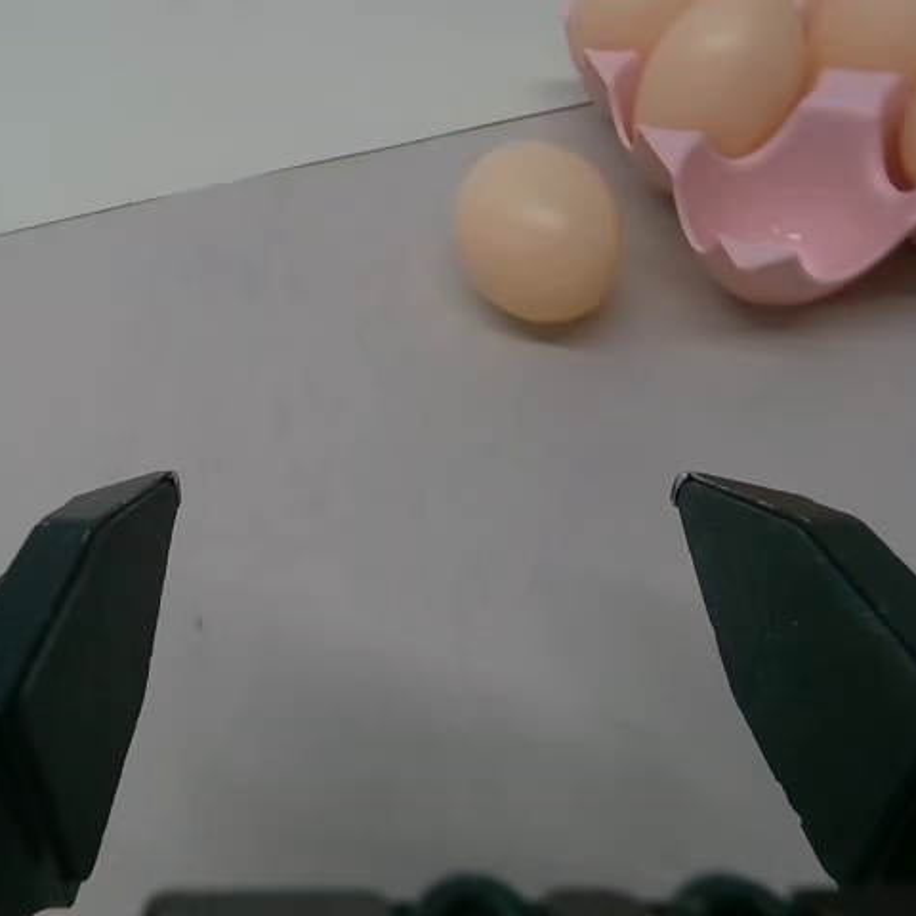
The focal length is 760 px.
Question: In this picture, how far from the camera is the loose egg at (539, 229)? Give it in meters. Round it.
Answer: 0.17

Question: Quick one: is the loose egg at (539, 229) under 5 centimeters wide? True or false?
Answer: true

